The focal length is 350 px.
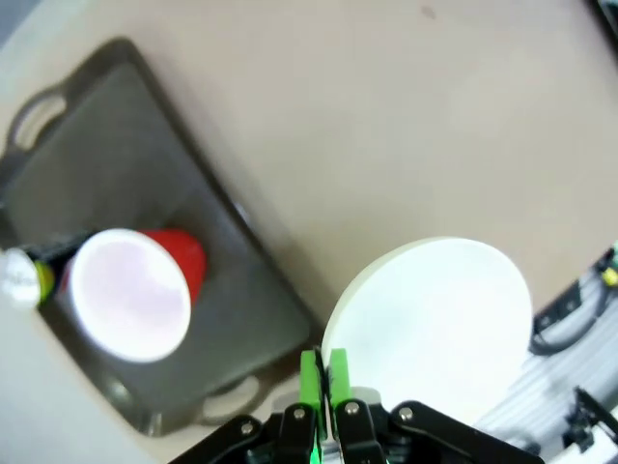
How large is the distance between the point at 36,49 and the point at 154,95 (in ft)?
0.633

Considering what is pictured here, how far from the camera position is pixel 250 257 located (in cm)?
33.1

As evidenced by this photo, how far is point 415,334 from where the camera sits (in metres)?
0.170

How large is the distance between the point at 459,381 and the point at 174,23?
14.75 inches

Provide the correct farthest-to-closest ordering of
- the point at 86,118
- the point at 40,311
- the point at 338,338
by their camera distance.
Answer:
the point at 40,311, the point at 86,118, the point at 338,338

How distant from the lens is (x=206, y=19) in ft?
0.922

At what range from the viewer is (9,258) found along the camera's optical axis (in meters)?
0.210

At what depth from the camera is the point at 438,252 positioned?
15.8cm

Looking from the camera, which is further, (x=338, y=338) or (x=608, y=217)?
(x=608, y=217)

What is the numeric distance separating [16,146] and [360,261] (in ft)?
1.319

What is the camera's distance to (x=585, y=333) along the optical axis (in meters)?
0.517

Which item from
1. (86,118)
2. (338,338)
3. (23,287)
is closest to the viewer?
(338,338)

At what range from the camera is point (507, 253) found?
0.336m

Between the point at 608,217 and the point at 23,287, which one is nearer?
the point at 23,287

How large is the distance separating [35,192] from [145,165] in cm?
15.6

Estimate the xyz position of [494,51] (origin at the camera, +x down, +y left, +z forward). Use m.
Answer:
(-0.191, -0.191, 0.289)

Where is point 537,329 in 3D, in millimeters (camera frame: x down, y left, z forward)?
(158, -395, 501)

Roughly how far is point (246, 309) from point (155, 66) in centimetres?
25.9

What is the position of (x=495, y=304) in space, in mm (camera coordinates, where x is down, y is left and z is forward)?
(35, -96, 160)

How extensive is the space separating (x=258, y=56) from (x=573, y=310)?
0.635 m

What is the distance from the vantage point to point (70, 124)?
298 millimetres

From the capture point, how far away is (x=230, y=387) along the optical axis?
36.4cm
